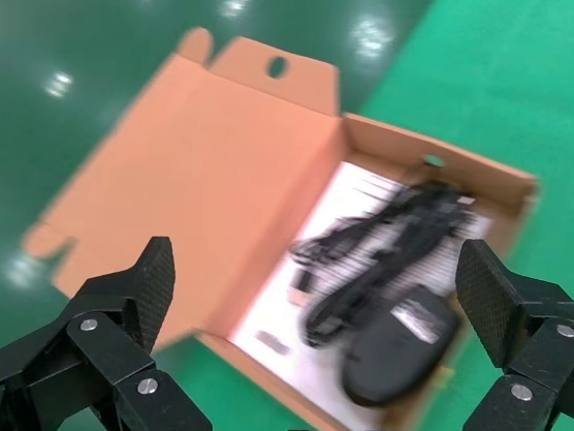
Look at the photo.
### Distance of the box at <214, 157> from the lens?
42.9 cm

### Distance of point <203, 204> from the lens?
40.7 cm

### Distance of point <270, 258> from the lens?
38.9 cm

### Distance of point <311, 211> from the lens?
40.4 cm

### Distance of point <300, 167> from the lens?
39.1 cm

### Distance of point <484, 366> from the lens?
31.9 cm

